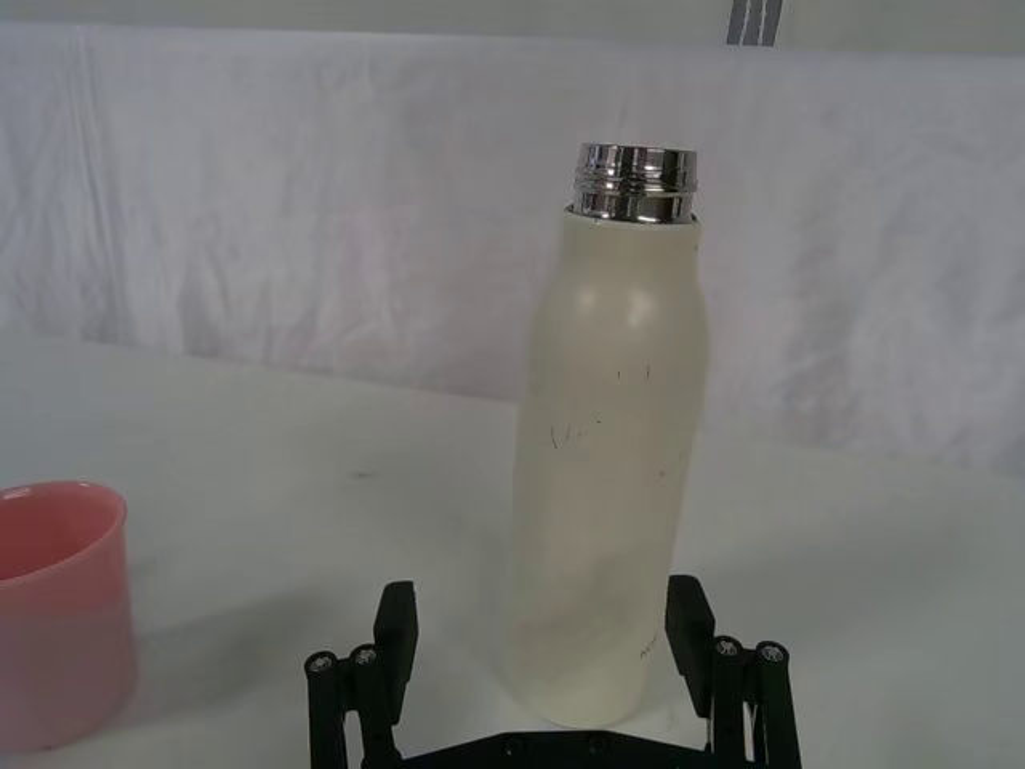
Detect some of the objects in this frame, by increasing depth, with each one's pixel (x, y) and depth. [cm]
cream metal bottle: [619, 348]; 19.7 cm
pink cup: [68, 654]; 22.6 cm

